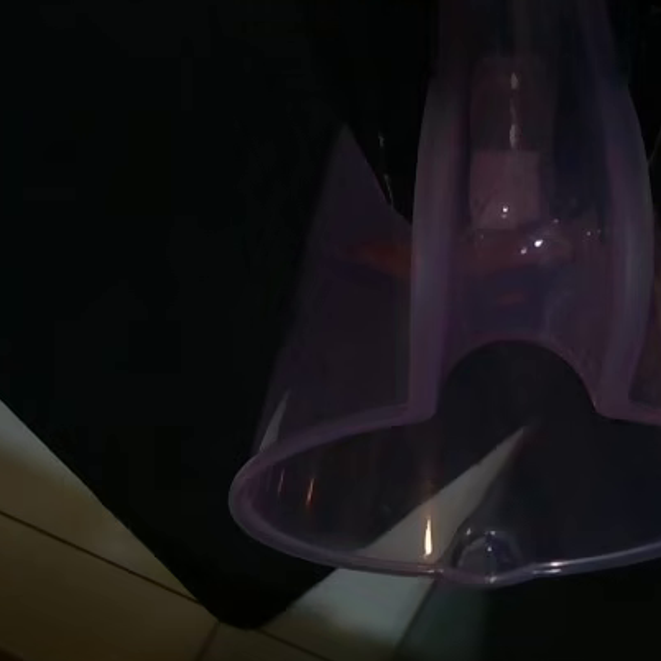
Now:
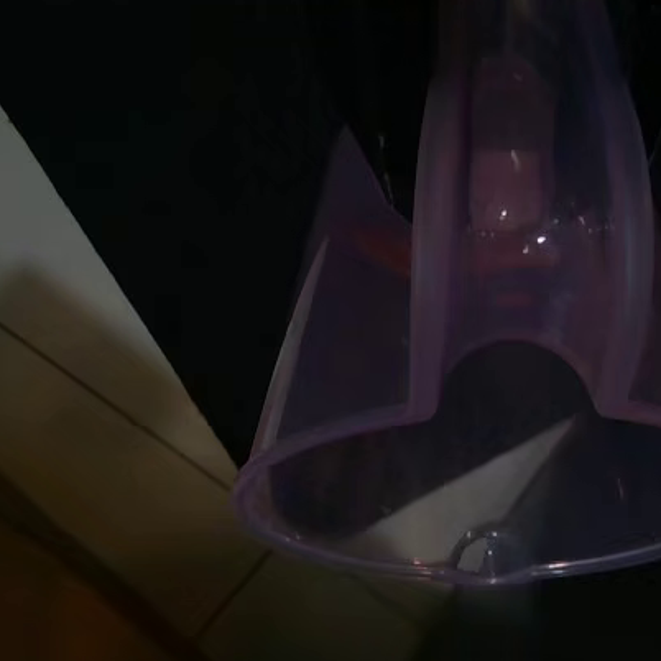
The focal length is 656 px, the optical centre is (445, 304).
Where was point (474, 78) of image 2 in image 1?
on the gripper
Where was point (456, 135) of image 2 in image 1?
on the gripper
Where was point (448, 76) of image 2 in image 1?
on the gripper
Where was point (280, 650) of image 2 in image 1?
out of view
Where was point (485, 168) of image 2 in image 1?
on the gripper
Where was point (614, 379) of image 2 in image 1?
on the gripper
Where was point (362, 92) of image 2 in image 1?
on the gripper
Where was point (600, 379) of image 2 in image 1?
on the gripper
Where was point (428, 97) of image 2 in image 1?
on the gripper
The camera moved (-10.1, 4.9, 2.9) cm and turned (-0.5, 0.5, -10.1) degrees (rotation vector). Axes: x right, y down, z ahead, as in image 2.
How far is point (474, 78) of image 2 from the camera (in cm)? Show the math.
In image 1: it moves with the camera, so can't triangulate
Depth ≈ 7.8 cm
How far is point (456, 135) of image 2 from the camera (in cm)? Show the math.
In image 1: it moves with the camera, so can't triangulate
Depth ≈ 7.3 cm
